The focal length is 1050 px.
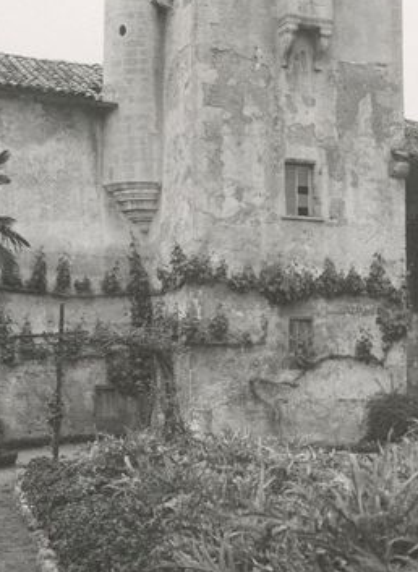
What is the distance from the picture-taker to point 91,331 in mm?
22230

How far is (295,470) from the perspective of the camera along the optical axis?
34.7 feet

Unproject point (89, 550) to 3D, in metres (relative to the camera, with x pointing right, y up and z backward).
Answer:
(-1.12, -2.48, -10.08)

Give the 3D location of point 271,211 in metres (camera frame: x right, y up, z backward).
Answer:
(1.26, 1.51, -21.17)

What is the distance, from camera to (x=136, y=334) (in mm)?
21504

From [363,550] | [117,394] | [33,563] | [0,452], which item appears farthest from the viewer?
[117,394]

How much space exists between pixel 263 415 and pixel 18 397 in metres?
4.97

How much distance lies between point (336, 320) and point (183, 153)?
461 cm

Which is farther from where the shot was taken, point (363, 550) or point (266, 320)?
point (266, 320)

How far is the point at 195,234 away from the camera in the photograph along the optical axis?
809 inches

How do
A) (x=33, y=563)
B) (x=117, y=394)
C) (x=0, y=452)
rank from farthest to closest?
(x=117, y=394), (x=0, y=452), (x=33, y=563)

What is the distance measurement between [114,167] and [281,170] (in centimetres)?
373

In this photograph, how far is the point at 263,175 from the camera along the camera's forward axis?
2111 cm

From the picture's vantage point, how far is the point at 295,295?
2103cm

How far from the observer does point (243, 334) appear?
2076cm

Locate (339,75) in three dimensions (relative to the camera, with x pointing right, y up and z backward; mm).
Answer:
(2760, 4461, -21972)

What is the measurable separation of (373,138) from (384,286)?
3.16m

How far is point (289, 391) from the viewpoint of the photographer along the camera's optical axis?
2109cm

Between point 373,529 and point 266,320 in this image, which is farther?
point 266,320

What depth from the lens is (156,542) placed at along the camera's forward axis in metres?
9.15

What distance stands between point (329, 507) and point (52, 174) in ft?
53.3

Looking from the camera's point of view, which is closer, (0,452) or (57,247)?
(0,452)

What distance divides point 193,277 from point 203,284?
257 millimetres
